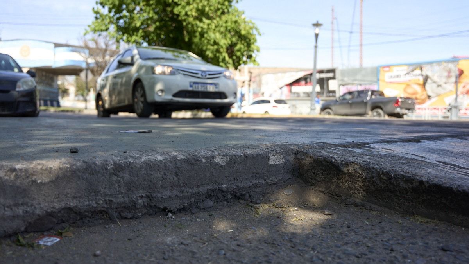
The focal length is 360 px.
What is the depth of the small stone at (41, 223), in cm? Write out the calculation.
Endpoints: (26, 227), (57, 221)
True size ≈ 12.8 cm
Size in pixels = √((57 - 26)² + (227 - 221)²) = 32 px
Distance from the camera = focal length × true size / size in pixels = 360 × 12.8 / 32 = 144.0 cm
